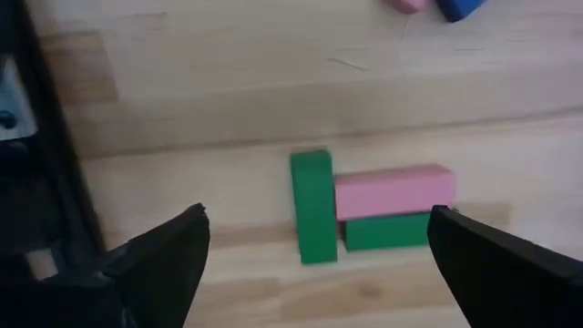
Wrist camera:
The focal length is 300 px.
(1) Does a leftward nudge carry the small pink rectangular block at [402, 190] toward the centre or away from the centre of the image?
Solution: toward the centre
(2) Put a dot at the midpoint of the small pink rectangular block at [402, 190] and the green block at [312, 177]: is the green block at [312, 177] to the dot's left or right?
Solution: left
